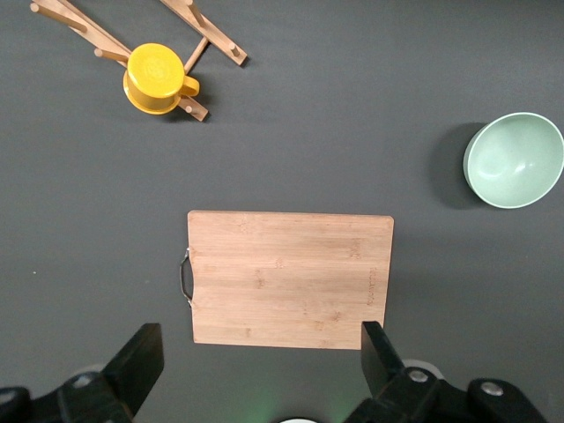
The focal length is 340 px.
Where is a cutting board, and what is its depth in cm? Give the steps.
Location: (285, 279)
Opposite edges: (193, 276), (386, 283)
Size in the image = √((386 − 193)² + (283 − 276)²) = 193 px
True size ≈ 32.3 cm
Depth = focal length × true size ÷ size in the image = 340 × 32.3 ÷ 193 = 56.9 cm
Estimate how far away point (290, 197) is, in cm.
54.9
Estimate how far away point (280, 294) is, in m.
0.575
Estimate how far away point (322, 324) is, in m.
0.585
